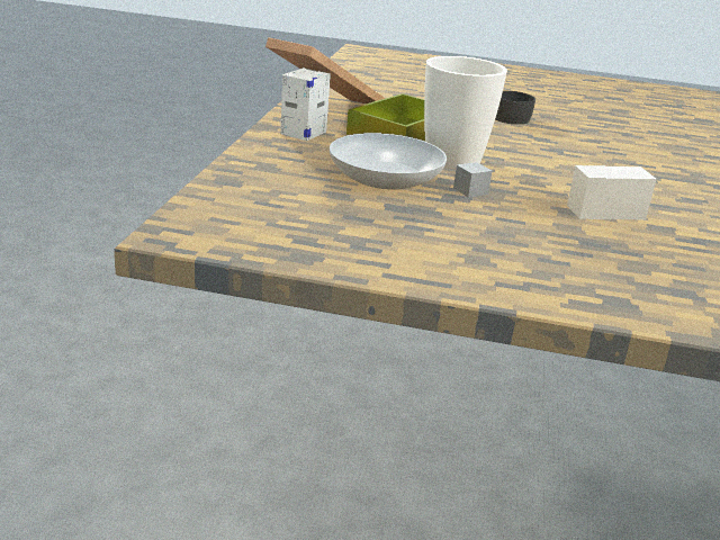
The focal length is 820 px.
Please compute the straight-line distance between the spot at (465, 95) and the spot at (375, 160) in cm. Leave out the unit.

13.1

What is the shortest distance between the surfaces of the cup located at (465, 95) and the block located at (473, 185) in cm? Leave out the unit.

5.0

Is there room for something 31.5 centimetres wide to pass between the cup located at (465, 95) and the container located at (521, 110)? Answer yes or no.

no

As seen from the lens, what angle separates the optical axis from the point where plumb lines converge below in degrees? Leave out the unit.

63

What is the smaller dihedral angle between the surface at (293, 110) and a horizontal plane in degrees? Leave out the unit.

90

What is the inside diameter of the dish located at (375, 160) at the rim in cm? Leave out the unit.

13.1

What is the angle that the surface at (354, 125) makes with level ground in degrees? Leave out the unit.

90

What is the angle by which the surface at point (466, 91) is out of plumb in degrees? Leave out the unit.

4

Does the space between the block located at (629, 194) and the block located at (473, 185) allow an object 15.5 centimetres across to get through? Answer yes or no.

no

